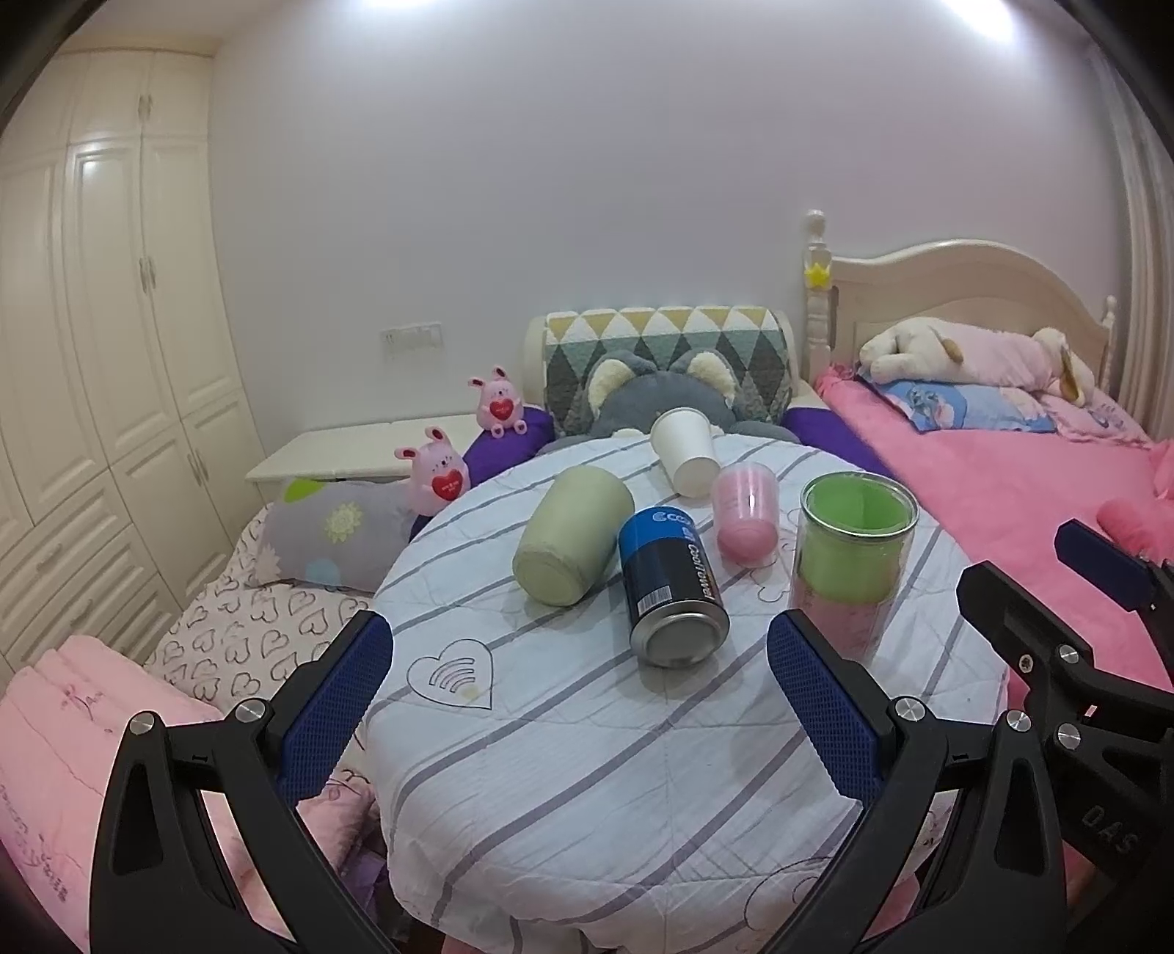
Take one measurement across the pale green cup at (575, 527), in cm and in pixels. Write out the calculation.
True size ≈ 12.1 cm
Edges: (543, 604), (601, 468)
Apparent size = sqrt((601 - 543)^2 + (604 - 468)^2) = 148 px
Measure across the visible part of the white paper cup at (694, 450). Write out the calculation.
True size ≈ 5.9 cm
Edges: (663, 466), (713, 441)
Apparent size = sqrt((713 - 663)^2 + (466 - 441)^2) = 56 px
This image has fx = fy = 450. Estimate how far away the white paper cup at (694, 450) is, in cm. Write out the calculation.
Depth = focal length * true size / apparent size = 450 * 5.9 / 56 = 47.4 cm
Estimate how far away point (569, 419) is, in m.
1.180
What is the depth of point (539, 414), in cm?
114.8
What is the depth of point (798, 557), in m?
0.223
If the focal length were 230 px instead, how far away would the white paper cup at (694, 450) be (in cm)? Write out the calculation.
Depth = focal length * true size / apparent size = 230 * 5.9 / 56 = 24.2 cm
